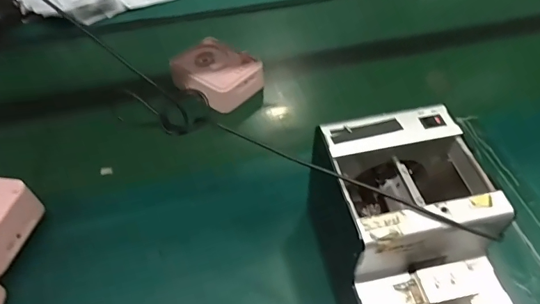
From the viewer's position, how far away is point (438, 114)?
0.376m

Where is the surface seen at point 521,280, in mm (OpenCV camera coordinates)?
(261, 133, 425)

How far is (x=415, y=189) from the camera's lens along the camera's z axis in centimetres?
34.4

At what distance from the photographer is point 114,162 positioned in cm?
55.4

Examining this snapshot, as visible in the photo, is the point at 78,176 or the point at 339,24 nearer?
the point at 78,176

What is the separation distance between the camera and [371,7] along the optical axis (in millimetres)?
933

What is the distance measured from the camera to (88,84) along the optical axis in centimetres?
74.8

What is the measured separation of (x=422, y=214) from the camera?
312 mm

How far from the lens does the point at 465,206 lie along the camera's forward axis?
31.7 centimetres

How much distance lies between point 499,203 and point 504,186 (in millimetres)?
215

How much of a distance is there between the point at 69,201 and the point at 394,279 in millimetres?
393

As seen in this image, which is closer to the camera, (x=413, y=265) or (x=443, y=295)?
(x=443, y=295)

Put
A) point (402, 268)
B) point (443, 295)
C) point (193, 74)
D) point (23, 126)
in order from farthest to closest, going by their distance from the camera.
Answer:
point (23, 126)
point (193, 74)
point (402, 268)
point (443, 295)

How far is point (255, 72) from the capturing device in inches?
24.64

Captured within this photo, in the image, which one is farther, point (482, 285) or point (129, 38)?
point (129, 38)

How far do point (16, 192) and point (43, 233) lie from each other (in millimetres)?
61

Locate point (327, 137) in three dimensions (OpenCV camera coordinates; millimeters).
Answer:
(51, -13, 362)

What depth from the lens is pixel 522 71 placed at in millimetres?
698

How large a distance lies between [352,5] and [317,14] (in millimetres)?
84

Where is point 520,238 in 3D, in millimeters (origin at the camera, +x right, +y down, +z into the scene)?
(276, 95, 452)

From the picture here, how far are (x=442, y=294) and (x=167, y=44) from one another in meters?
0.788

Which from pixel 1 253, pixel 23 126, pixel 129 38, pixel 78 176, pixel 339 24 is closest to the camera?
pixel 1 253

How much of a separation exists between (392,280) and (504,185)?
0.249 metres
